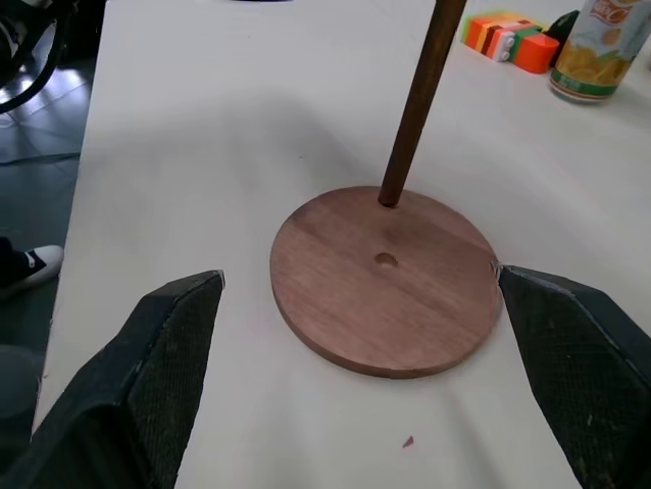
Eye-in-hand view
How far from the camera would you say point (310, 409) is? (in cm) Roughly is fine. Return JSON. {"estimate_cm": 19}
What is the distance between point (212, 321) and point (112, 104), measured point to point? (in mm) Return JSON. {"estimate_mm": 348}
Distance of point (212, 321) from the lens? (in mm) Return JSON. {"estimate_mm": 96}
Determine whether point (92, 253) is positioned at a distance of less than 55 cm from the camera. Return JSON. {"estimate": true}
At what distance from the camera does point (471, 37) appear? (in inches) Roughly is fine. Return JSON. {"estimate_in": 19}
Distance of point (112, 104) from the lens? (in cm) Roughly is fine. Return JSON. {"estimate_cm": 36}
